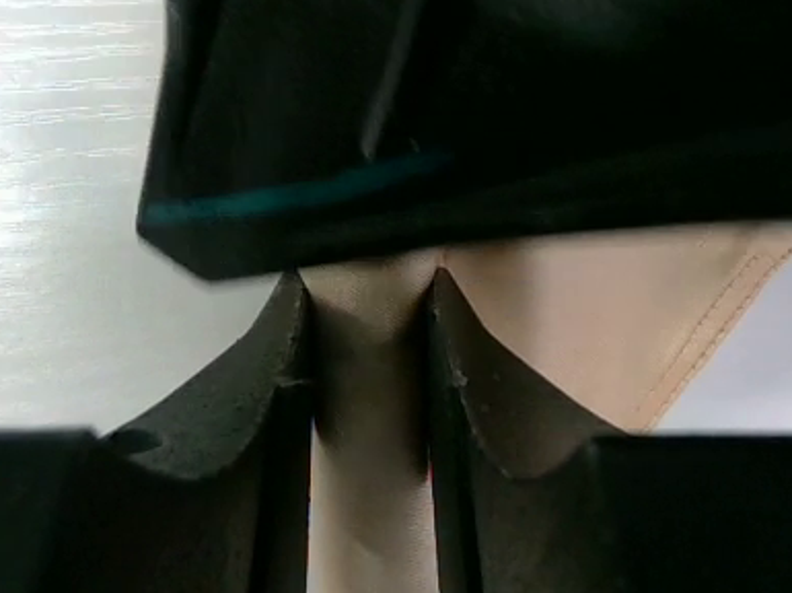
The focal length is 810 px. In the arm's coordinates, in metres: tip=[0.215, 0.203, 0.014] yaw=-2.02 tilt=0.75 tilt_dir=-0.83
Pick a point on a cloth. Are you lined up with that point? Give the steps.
Cloth: pixel (632, 305)
Going straight down, the gripper lands at: (370, 295)
Gap right in the picture ≈ 0.062 m
Gap up in the picture ≈ -0.010 m
Picture right, in the arm's axes = (cos(yaw), sin(yaw)) = (cos(-2.02), sin(-2.02)) = (-0.434, -0.901)
Picture up, in the arm's axes = (-sin(yaw), cos(yaw)) = (0.901, -0.434)
Move = gap right × picture right + gap up × picture up = 0.062 × (-0.434, -0.901) + (-0.010) × (0.901, -0.434) = (-0.036, -0.052) m
Goal = tip + move = (0.215, 0.203) + (-0.036, -0.052) = (0.179, 0.151) m
Length of the move = √((-0.036)² + (-0.052)²) = 0.063 m
Lined up (within 0.02 m)? 0.063 ≥ 0.02, so no
